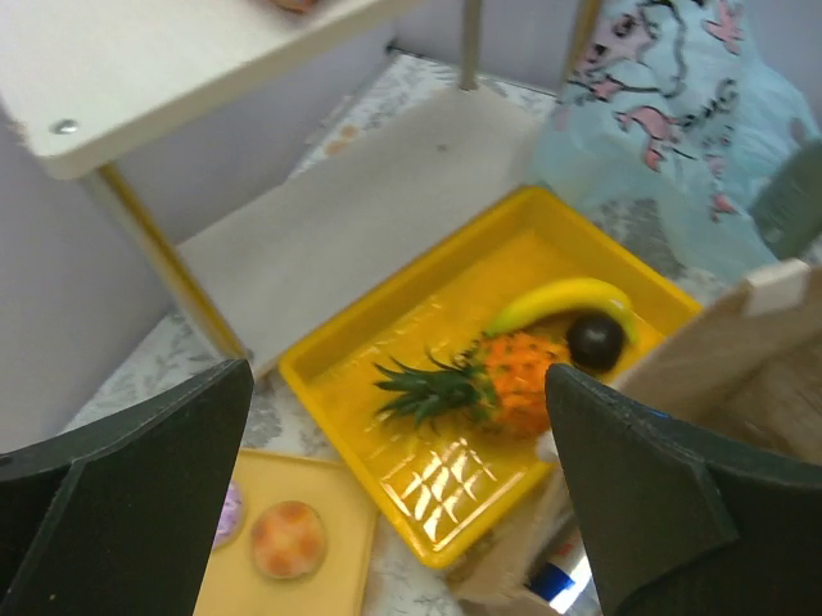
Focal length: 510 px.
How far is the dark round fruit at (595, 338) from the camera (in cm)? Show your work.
Real span: about 5.9 cm
Edges: (595, 313), (595, 371)
Apparent span = 371 - 313 = 58 px
Depth = focal length * real span / apparent span = 510 * 5.9 / 58 = 51.9 cm
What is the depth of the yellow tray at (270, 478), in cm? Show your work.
Real span: about 12.8 cm
Edges: (238, 534), (370, 555)
Apparent span = sqrt((370 - 238)^2 + (555 - 534)^2) = 134 px
Depth = focal length * real span / apparent span = 510 * 12.8 / 134 = 48.7 cm
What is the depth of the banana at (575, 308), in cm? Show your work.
Real span: about 13.0 cm
Edges: (508, 305), (632, 311)
Apparent span = sqrt((632 - 508)^2 + (311 - 305)^2) = 124 px
Depth = focal length * real span / apparent span = 510 * 13.0 / 124 = 53.5 cm
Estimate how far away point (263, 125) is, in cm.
68.7
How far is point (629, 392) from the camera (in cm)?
29.2
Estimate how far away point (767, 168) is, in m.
0.624
